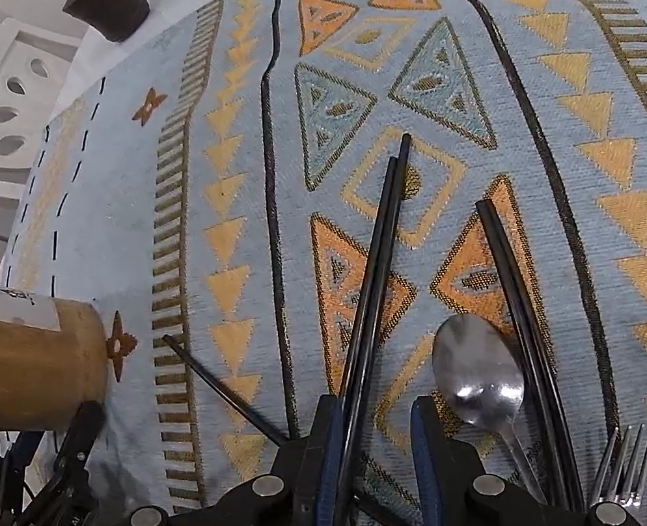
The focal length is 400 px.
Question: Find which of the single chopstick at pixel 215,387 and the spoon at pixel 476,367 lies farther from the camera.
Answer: the single chopstick

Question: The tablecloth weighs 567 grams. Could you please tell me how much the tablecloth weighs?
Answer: 567 grams

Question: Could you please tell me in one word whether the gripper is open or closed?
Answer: Open

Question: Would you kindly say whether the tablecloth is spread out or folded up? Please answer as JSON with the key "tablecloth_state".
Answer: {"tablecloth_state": "spread out"}

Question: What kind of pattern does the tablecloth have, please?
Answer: Geometric triangles, diamonds and stripes

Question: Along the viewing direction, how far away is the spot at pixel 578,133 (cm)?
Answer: 14.5cm

